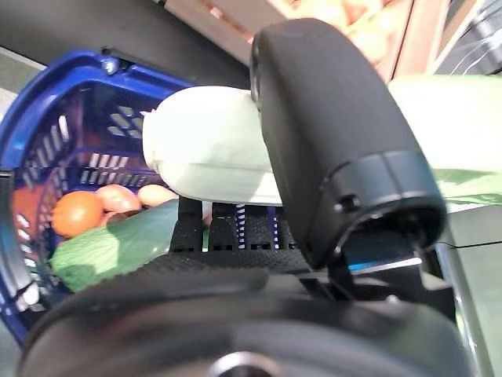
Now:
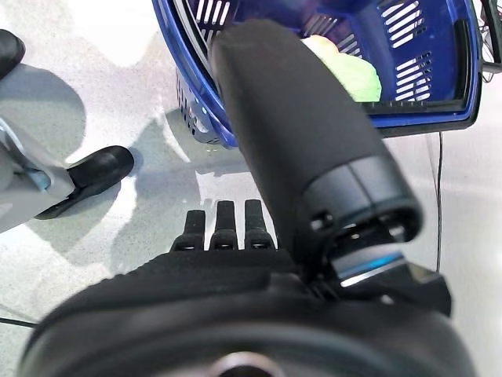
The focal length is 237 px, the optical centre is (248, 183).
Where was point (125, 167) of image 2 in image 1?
out of view
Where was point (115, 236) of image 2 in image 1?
out of view
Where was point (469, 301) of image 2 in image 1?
out of view
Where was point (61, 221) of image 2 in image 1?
out of view
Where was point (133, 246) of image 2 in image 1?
out of view
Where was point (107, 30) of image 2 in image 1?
out of view
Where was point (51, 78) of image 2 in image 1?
out of view
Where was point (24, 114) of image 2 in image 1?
out of view
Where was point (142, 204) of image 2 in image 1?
out of view
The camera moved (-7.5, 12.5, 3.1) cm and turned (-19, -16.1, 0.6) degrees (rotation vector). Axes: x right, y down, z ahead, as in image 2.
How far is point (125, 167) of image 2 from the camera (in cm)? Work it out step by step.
Match in image 1: out of view, so can't triangulate
Estimated depth: about 46.6 cm
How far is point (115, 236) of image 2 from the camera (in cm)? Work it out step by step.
Match in image 1: out of view, so can't triangulate
Estimated depth: about 47.3 cm
